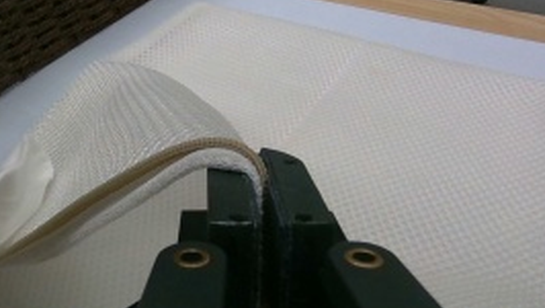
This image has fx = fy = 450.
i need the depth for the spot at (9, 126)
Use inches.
The spot at (9, 126) sits about 10 inches away.
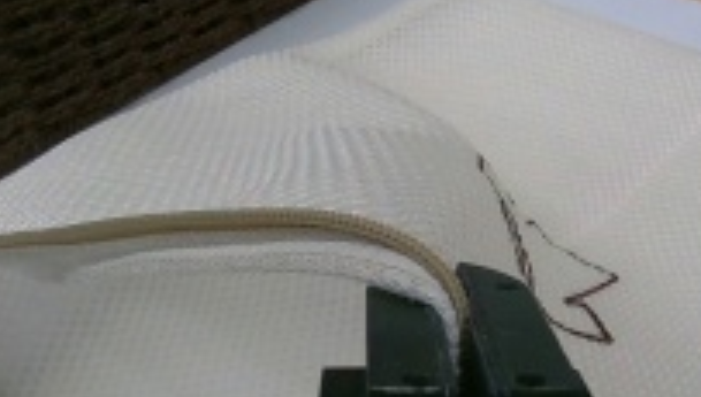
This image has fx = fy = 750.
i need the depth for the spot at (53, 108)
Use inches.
The spot at (53, 108) sits about 12 inches away.
